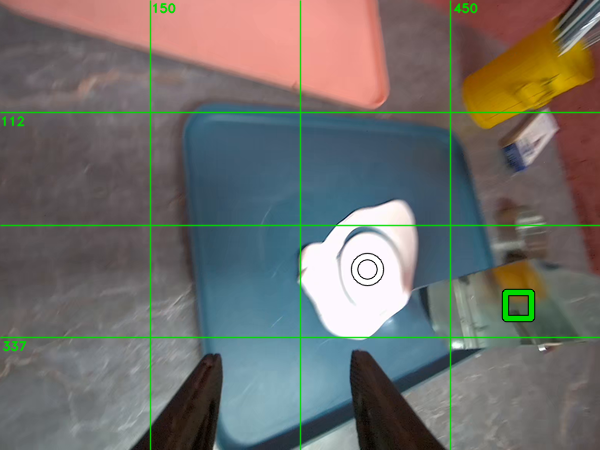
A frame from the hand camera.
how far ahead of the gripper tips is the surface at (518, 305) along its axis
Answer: 0.095 m.
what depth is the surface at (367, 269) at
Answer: 0.260 m.
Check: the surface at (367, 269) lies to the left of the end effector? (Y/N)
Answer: N.
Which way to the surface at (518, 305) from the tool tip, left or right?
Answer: Right.
